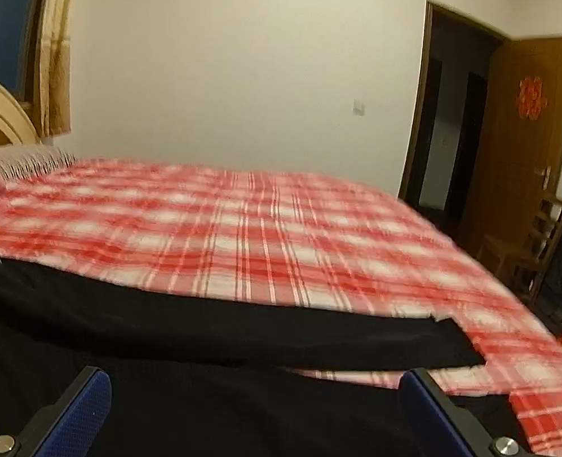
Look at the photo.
ok so point column 543, row 213 and point column 94, row 249, which one is further away from the camera in this shot
point column 543, row 213
Out of point column 531, row 363 and point column 270, row 69, which one is the farther away?
point column 270, row 69
Which of point column 60, row 125 and point column 190, row 163 is at the front, depth-wise?
point column 60, row 125
Camera-to-point column 233, row 112 range, in feet?
8 feet
Judging from the image, how far is point column 543, row 213 from point column 531, row 363, in feet?
7 feet
